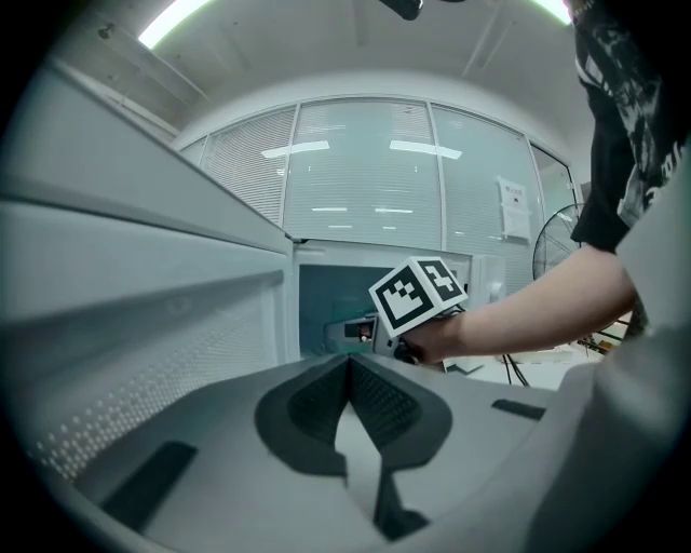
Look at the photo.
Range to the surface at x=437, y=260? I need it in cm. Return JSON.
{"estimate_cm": 18.6}

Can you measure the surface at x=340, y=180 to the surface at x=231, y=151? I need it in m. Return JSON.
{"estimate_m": 1.130}

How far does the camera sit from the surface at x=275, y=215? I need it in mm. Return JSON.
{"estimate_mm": 1055}

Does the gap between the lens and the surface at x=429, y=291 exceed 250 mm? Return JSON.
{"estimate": false}

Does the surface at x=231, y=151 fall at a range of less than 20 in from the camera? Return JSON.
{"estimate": false}

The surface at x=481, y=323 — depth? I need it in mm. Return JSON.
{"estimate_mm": 137}

